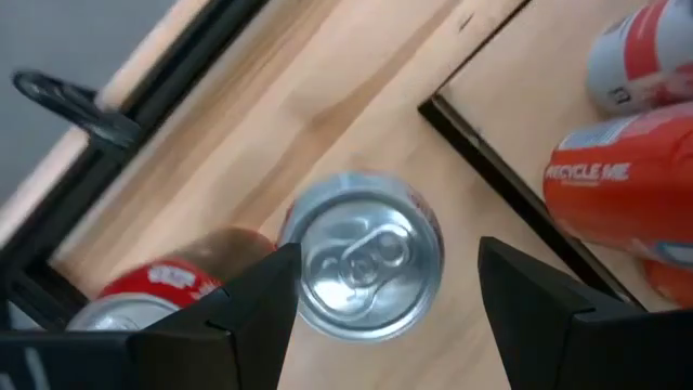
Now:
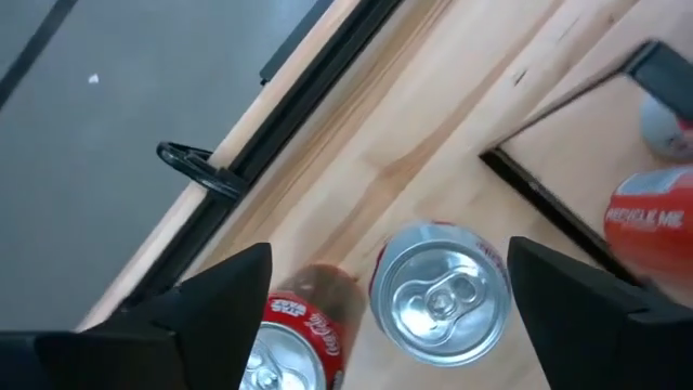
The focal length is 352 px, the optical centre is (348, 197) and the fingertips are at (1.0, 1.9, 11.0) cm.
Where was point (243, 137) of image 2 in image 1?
[136, 72]
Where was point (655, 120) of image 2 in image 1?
[600, 72]
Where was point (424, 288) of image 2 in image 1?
[341, 250]
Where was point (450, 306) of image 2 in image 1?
[372, 270]
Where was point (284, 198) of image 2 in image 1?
[193, 150]
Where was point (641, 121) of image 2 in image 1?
[586, 73]
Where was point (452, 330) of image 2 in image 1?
[372, 300]
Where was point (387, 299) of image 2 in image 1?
[294, 263]
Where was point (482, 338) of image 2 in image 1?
[408, 308]
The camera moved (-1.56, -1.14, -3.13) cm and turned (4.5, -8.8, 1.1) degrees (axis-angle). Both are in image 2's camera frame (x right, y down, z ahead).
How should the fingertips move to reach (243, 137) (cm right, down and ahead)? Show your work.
Match in image 1: (136, 72)
Lens distortion: small
Without the rotation = (136, 72) rotated by (-4.5, 8.8, -1.1) degrees = (206, 113)
Shift in x = 206 - 243 = -37 px
Pixels from centre = 206 - 348 = -142 px
Depth = (focal length · move right - pixels from centre · move ahead) / shift = (352 · (-1.56) - (-142) · (-3.13)) / (-37) = (-549.12 - 444.46) / (-37) = -993.58 / (-37) = 26.9 cm
Right of the camera = (x - centre x) · depth / focal length = (243 - 348) · 26.9 / 352 = -8.0 cm
Down from the camera = (y - centre y) · depth / focal length = (137 - 197) · 26.9 / 352 = -4.6 cm
Offset = (right, down, depth) - fingertips = (-8.0, -4.6, 26.9) - (1.0, 1.9, 11.0) = (-9.0, -6.5, 15.9) cm
If I closed now, would that point be between the fingertips? no
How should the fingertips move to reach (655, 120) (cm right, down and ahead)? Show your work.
Match in image 1: (600, 72)
Lens distortion: small
Without the rotation = (600, 72) rotated by (-4.5, 8.8, -1.1) degrees = (681, 82)
Shift in y = 82 - 120 = -38 px
Pixels from centre = 82 - 197 = -115 px
Depth = (focal length · move down - pixels from centre · move ahead) / shift = (352 · (-1.14) - (-115) · (-3.13)) / (-38) = (-401.28 - 359.95) / (-38) = -761.23 / (-38) = 20.0 cm
Right of the camera ≈ 17.7 cm
Down from the camera ≈ -4.4 cm
Offset = (right, down, depth) - fingertips = (17.7, -4.4, 20.0) - (1.0, 1.9, 11.0) = (16.7, -6.3, 9.0) cm
If I closed now, would that point be between the fingertips? no
